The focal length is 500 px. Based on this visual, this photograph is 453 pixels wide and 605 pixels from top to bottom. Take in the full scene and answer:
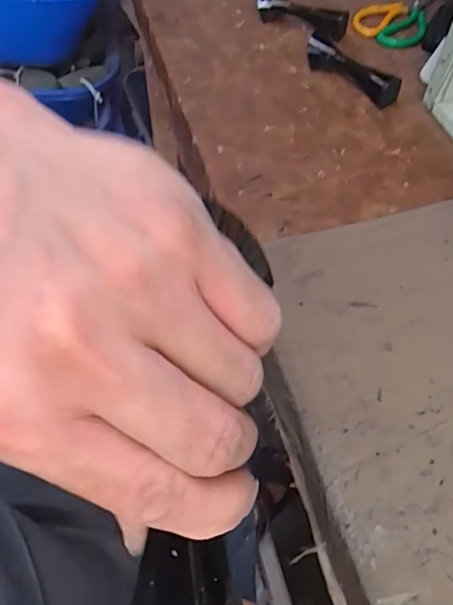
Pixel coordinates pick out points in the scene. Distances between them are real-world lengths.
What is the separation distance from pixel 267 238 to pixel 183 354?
384 millimetres

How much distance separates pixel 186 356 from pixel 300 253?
377 millimetres

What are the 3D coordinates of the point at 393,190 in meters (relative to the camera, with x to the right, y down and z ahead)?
(0.179, -0.120, 0.530)

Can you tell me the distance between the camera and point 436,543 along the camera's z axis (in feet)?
1.133

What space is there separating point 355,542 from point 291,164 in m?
0.383

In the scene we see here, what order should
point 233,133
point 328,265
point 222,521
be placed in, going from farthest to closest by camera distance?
point 233,133 → point 328,265 → point 222,521

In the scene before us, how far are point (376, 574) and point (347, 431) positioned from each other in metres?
0.098

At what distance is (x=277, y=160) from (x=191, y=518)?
0.488 m

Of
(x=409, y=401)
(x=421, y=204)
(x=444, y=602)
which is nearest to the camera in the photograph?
(x=444, y=602)

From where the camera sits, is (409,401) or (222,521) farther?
(409,401)

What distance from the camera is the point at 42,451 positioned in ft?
0.352

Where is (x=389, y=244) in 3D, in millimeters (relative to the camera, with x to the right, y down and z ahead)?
(160, -57, 486)

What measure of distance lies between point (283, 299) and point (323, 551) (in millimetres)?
210

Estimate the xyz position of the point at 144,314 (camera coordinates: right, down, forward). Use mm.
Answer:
(-18, 3, 111)

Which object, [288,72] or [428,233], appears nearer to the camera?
[428,233]

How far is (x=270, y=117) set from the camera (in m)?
0.602

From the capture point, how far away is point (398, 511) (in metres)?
0.356

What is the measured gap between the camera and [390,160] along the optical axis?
1.830ft

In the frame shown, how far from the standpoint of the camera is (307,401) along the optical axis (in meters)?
0.401

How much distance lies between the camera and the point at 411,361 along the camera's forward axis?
1.379 ft

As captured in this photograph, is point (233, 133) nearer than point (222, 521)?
No

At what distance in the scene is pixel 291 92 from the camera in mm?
624

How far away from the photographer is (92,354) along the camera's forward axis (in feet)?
0.334
